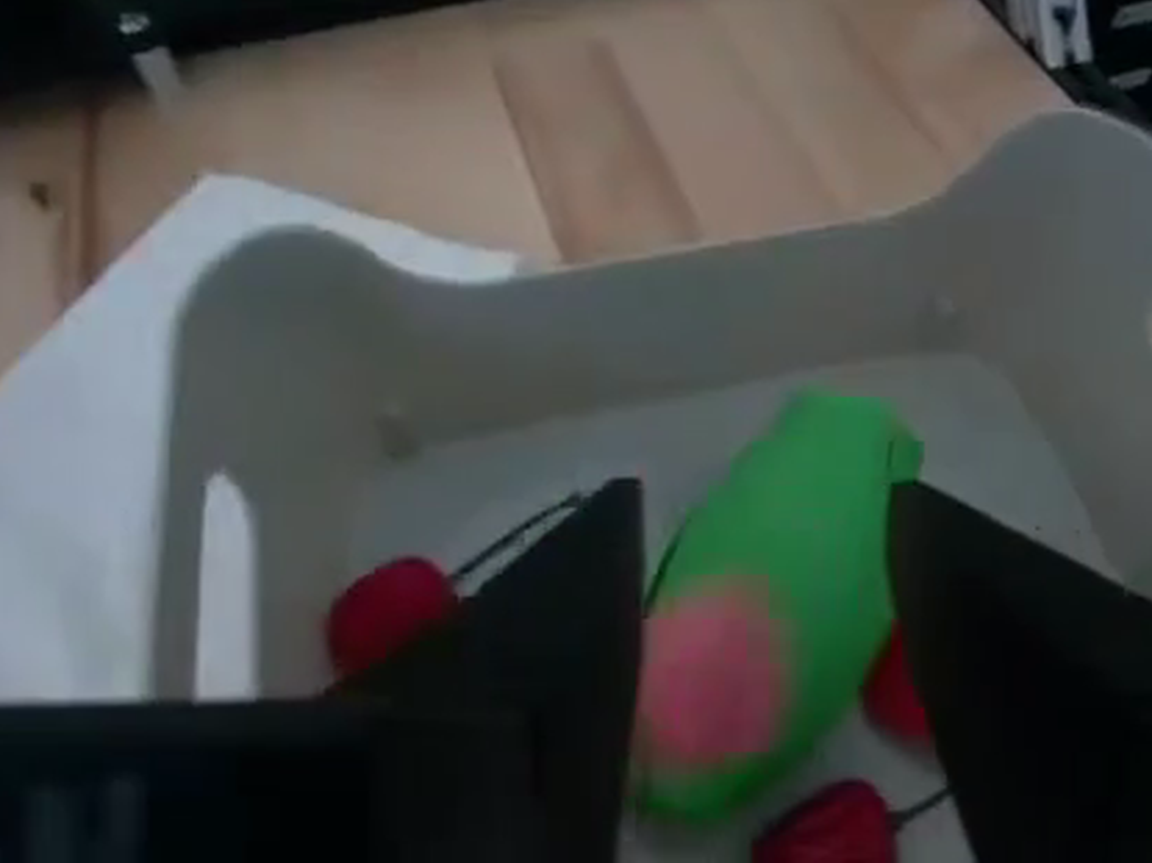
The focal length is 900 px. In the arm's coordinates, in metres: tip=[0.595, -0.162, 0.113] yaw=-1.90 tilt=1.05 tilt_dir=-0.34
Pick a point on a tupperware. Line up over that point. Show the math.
Tupperware: pixel (1097, 228)
Spot straight below the gripper: (739, 713)
Error right in the image ≈ 0.084 m
Error up in the image ≈ 0.101 m
Image right, in the arm's axes = (cos(yaw), sin(yaw)) = (cos(-1.90), sin(-1.90)) = (-0.323, -0.946)
Image up, in the arm's axes = (-sin(yaw), cos(yaw)) = (0.946, -0.323)
Move = error right × image right + error up × image up = 0.084 × (-0.323, -0.946) + 0.101 × (0.946, -0.323) = (0.068, -0.112) m
New position = tip + move = (0.595, -0.162) + (0.068, -0.112) = (0.663, -0.274) m
Distance to move = √(0.068² + (-0.112)²) = 0.131 m
Lined up before the move (within 0.02 m)? 0.131 ≥ 0.02, so no
